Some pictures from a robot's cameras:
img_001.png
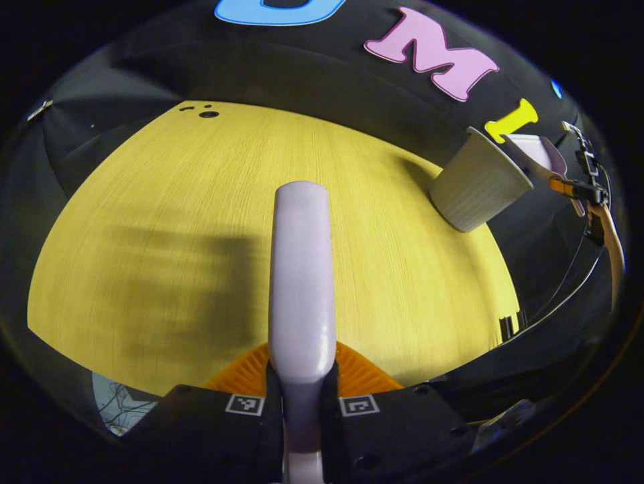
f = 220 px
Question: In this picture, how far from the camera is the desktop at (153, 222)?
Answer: 0.214 meters

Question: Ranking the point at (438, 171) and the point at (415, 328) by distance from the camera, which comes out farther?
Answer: the point at (438, 171)

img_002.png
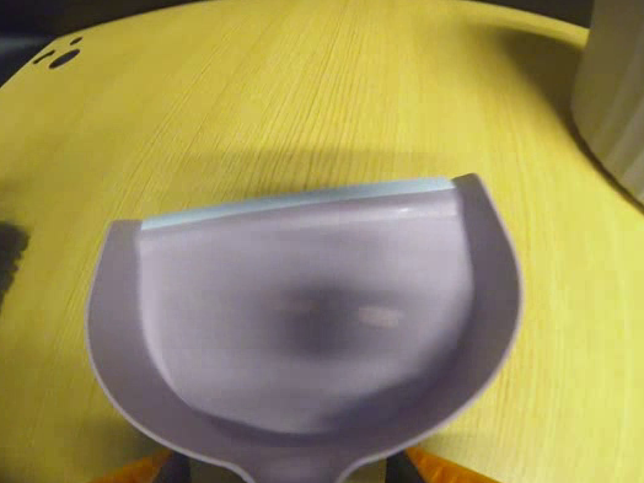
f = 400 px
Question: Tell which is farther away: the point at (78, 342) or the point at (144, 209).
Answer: the point at (144, 209)

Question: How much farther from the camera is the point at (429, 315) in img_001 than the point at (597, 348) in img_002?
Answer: 0.126 meters

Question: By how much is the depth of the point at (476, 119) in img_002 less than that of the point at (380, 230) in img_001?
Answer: 0.102 meters

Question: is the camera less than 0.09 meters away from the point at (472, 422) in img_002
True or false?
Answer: false

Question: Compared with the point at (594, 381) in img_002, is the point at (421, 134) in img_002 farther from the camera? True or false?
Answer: true

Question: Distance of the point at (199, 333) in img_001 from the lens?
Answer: 0.171 meters

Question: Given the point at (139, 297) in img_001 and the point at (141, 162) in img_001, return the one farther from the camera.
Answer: the point at (141, 162) in img_001

